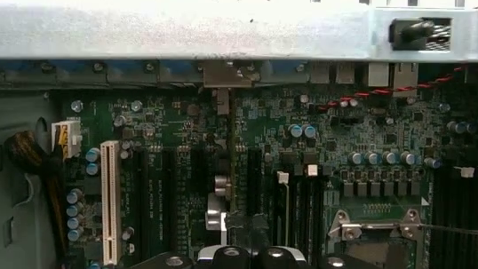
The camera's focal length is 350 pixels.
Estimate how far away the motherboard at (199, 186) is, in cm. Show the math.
Real size ≈ 27.6 cm
Endpoints: (67, 190), (433, 179)
Apparent size = √((433 − 67)² + (190 − 179)²) = 366 px
Distance = focal length × real size ÷ apparent size = 350 × 27.6 ÷ 366 = 26.4 cm
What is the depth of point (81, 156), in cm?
25.0
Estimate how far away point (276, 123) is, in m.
0.257
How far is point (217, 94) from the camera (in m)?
0.247
